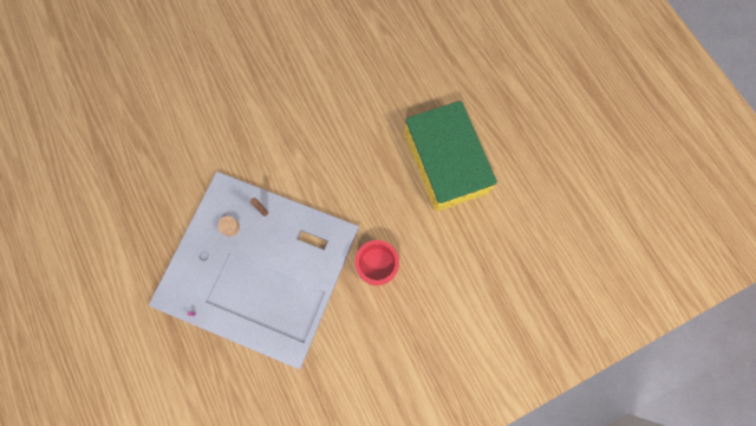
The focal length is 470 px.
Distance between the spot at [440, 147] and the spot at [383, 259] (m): 0.12
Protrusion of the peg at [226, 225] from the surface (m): 0.01
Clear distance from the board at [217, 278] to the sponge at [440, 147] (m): 0.08
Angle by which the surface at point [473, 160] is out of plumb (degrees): 90
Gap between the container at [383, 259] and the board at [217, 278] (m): 0.01
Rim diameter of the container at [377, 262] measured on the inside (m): 0.03
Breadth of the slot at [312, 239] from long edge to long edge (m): 0.01
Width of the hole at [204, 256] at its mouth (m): 0.01
